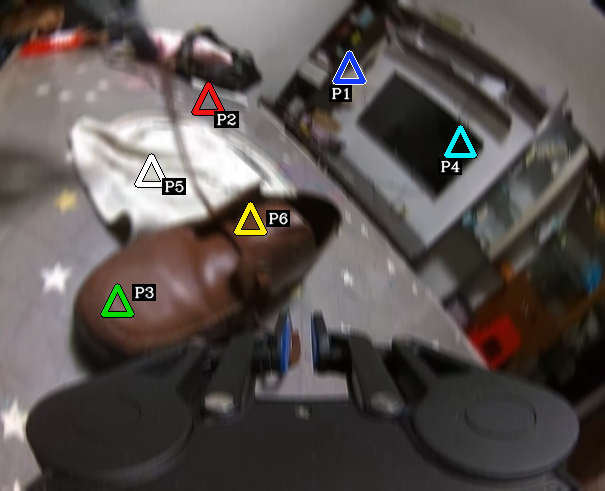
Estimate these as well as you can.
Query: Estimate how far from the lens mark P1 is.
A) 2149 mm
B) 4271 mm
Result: A) 2149 mm
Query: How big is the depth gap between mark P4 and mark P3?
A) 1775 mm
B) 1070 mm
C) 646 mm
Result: A) 1775 mm
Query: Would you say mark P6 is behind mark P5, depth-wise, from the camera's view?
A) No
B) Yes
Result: A) No
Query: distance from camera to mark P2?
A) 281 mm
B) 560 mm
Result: B) 560 mm
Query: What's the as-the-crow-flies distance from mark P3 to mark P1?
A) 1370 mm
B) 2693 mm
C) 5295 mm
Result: B) 2693 mm
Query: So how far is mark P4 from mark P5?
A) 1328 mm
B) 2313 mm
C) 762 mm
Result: B) 2313 mm
